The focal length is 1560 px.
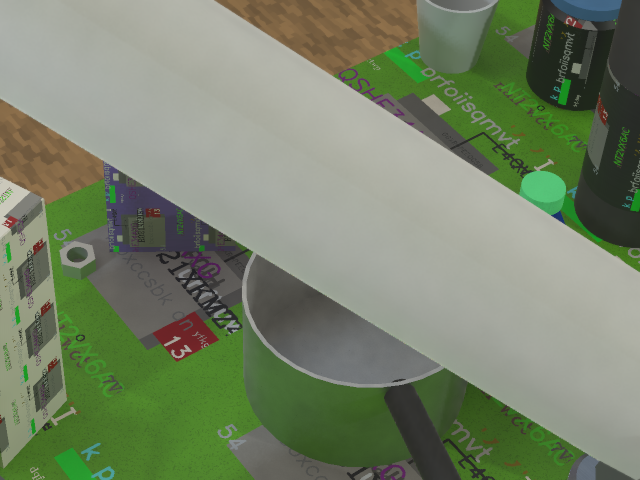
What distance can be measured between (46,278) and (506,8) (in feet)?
2.03

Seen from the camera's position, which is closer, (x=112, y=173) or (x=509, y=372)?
(x=509, y=372)

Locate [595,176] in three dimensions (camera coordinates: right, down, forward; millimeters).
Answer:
(218, -50, 1236)

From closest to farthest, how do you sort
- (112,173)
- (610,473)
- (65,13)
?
1. (65,13)
2. (610,473)
3. (112,173)

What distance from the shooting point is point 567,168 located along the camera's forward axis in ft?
4.34

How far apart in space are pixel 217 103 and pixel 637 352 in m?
0.17

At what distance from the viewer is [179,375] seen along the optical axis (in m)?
1.15

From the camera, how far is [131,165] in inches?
20.66

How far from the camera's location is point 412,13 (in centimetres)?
286.8

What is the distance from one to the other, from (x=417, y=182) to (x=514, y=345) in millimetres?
66

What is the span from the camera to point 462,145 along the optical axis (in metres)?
1.33

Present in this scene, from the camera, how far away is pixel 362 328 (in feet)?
3.89

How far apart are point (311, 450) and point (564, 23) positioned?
442mm

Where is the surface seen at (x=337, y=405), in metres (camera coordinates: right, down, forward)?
(0.012, 0.111, 1.050)

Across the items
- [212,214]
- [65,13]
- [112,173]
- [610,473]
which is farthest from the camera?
[112,173]

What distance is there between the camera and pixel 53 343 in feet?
3.52

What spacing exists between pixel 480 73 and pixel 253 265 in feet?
1.27

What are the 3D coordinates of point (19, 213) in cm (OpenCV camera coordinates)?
(-18.6, -1.6, 96.6)

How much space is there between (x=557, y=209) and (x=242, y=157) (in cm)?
56.2

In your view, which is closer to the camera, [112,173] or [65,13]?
[65,13]

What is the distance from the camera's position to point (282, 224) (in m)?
0.52

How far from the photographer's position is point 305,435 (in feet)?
3.57

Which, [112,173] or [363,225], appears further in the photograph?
[112,173]
